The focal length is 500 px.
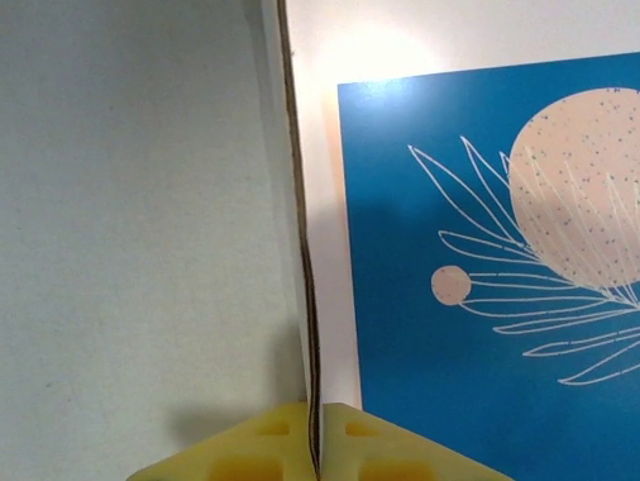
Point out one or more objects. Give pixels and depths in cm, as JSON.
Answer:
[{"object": "blue patterned wall panel", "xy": [519, 365], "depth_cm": 44.8}]

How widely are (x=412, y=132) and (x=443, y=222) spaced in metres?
0.085

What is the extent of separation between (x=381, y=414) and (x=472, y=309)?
0.128m

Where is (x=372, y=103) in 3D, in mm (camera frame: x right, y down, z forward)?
(47, -123, 451)

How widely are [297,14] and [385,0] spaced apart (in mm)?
79

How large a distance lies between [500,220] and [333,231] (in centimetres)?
14.9

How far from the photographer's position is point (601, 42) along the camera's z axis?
435 mm

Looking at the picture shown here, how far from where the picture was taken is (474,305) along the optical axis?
450 millimetres

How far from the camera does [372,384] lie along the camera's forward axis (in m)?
0.459

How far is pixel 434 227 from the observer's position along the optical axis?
45.0cm

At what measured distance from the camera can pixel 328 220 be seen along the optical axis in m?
0.456

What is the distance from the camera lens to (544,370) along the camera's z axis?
44.6 centimetres

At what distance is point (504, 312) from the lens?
448mm

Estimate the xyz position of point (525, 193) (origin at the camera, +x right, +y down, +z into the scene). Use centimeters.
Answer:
(18.2, -4.2, 44.3)

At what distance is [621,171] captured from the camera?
1.432ft
